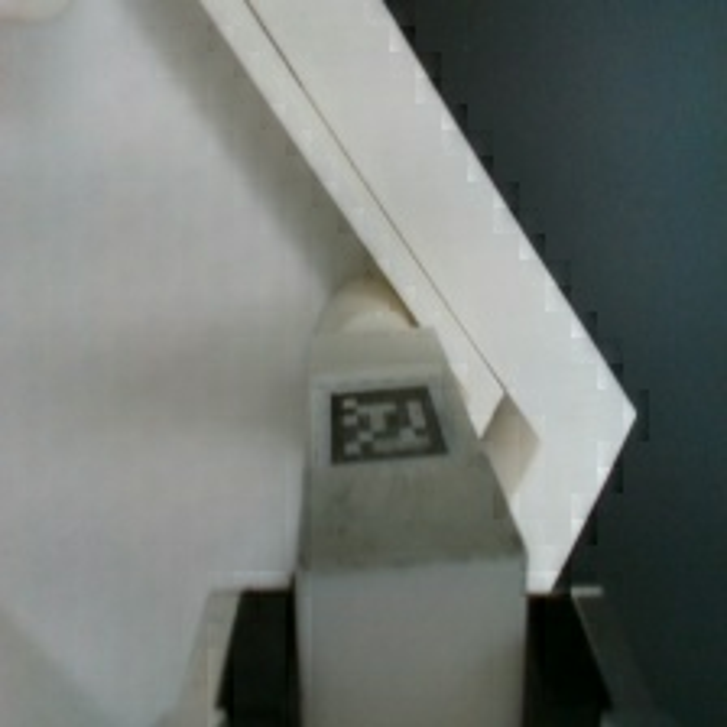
(1) From this vantage point, how far off is pixel x=537, y=248?
Solution: ~16.0 centimetres
(2) From the camera, how far is pixel x=679, y=413?
Solution: ~17.2 centimetres
(3) which is deeper pixel x=618, y=86 or pixel x=433, y=193
Solution: Pixel x=618, y=86
